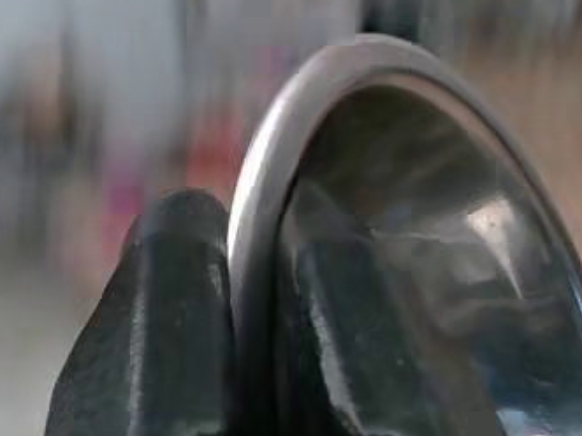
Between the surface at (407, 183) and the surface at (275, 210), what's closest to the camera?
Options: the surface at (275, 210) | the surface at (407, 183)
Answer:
the surface at (275, 210)
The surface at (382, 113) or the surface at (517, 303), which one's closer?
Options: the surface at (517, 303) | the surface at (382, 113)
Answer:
the surface at (382, 113)
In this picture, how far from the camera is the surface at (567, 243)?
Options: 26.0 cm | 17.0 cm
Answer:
17.0 cm
